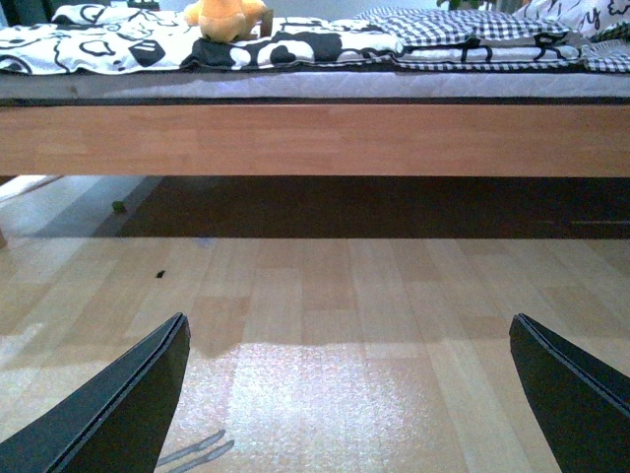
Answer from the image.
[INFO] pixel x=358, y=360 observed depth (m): 0.79
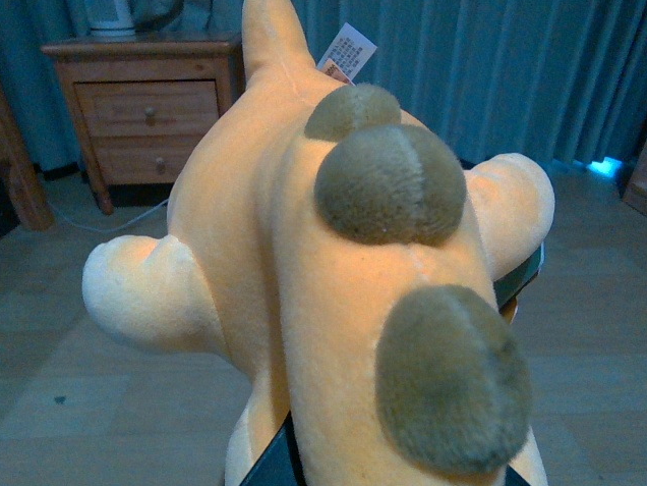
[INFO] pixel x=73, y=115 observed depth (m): 1.15
